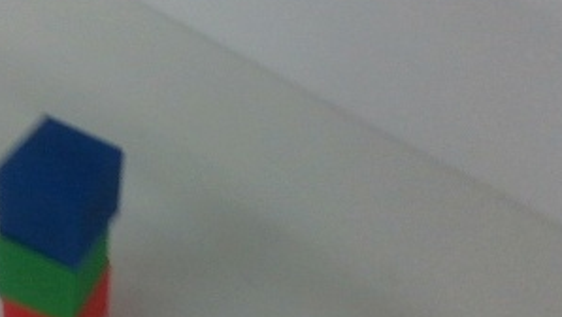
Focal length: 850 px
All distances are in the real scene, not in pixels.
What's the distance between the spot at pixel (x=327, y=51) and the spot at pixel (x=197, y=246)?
0.22 m.

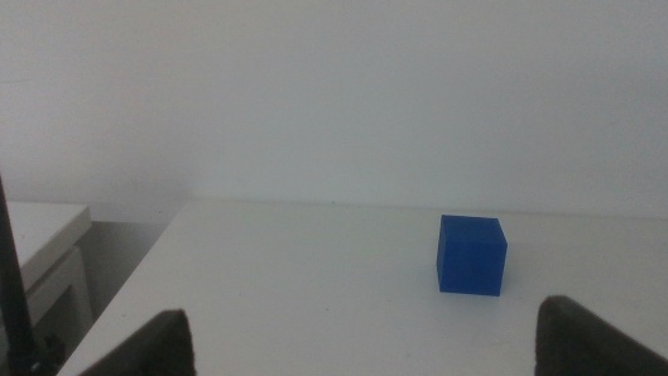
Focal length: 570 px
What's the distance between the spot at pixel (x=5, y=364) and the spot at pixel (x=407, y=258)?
0.36 m.

